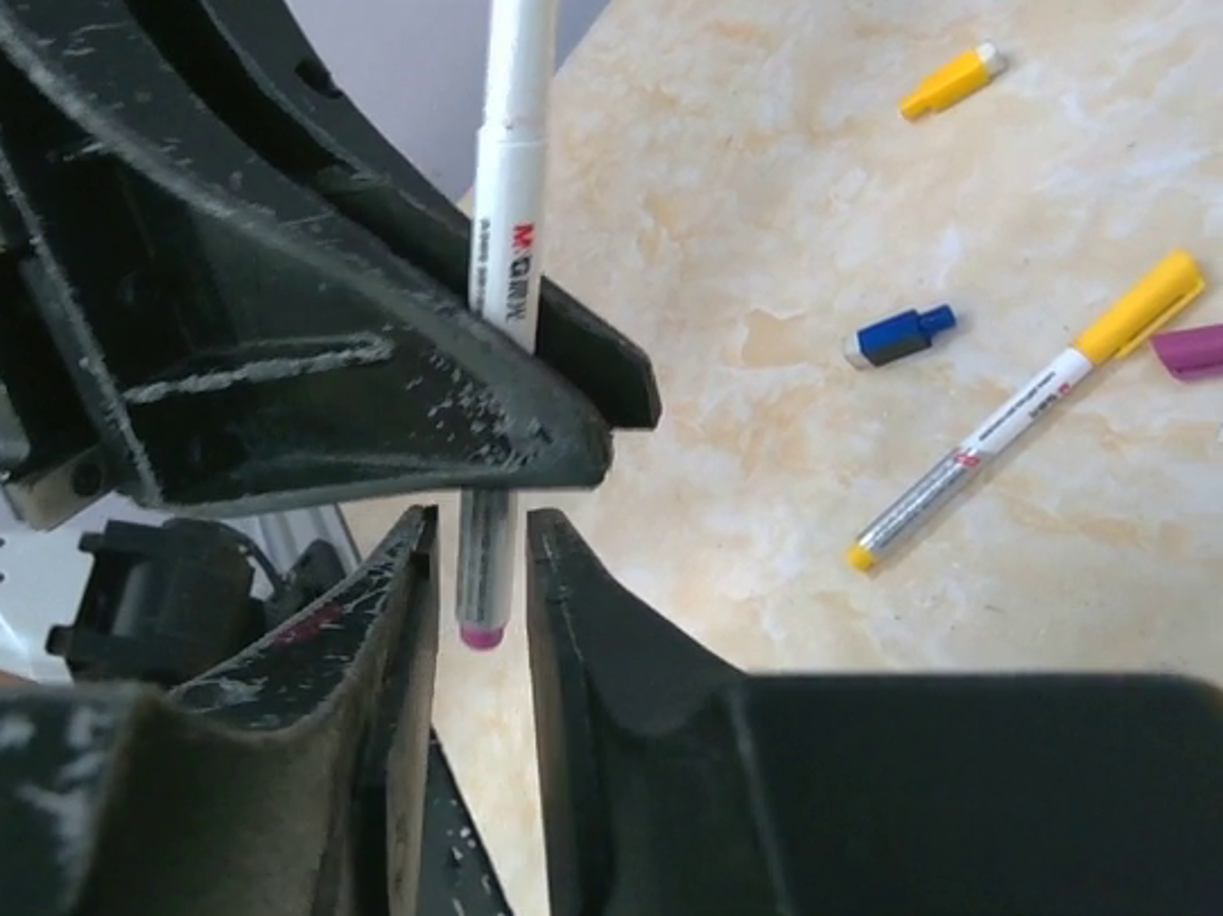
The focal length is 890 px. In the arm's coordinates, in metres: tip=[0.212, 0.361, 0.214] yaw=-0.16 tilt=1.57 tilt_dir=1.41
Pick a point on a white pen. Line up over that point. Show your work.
White pen: pixel (505, 268)
Where the gripper would land: (486, 530)
Offset right in the picture: about 0.032 m
Offset up in the picture: about 0.013 m
Picture right, in the arm's axes = (cos(yaw), sin(yaw)) = (cos(-0.16), sin(-0.16)) = (0.987, -0.159)
Picture up, in the arm's axes = (-sin(yaw), cos(yaw)) = (0.159, 0.987)
Move = offset right * picture right + offset up * picture up = 0.032 * (0.987, -0.159) + 0.013 * (0.159, 0.987) = (0.034, 0.008) m
New position = tip + move = (0.212, 0.361) + (0.034, 0.008) = (0.246, 0.369) m
Distance to move = sqrt(0.034^2 + 0.008^2) = 0.035 m
Lined up to begin with (within 0.02 m)? 0.035 >= 0.02, so no
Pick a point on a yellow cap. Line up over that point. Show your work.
Yellow cap: pixel (1174, 283)
Where the gripper would land: (486, 530)
Offset right in the picture: about 0.118 m
Offset up in the picture: about 0.121 m
Picture right, in the arm's axes = (cos(yaw), sin(yaw)) = (cos(-0.16), sin(-0.16)) = (0.987, -0.159)
Picture up, in the arm's axes = (-sin(yaw), cos(yaw)) = (0.159, 0.987)
Move = offset right * picture right + offset up * picture up = 0.118 * (0.987, -0.159) + 0.121 * (0.159, 0.987) = (0.136, 0.101) m
New position = tip + move = (0.212, 0.361) + (0.136, 0.101) = (0.348, 0.462) m
Distance to move = sqrt(0.136^2 + 0.101^2) = 0.169 m
Lined up to begin with (within 0.02 m)? 0.169 >= 0.02, so no
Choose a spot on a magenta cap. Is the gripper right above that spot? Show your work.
Magenta cap: pixel (1194, 356)
Where the gripper would land: (486, 530)
Offset right in the picture: about 0.112 m
Offset up in the picture: about 0.097 m
Picture right, in the arm's axes = (cos(yaw), sin(yaw)) = (cos(-0.16), sin(-0.16)) = (0.987, -0.159)
Picture up, in the arm's axes = (-sin(yaw), cos(yaw)) = (0.159, 0.987)
Move = offset right * picture right + offset up * picture up = 0.112 * (0.987, -0.159) + 0.097 * (0.159, 0.987) = (0.126, 0.078) m
New position = tip + move = (0.212, 0.361) + (0.126, 0.078) = (0.338, 0.439) m
Distance to move = sqrt(0.126^2 + 0.078^2) = 0.148 m
Lined up (within 0.02 m)? 0.148 >= 0.02, so no
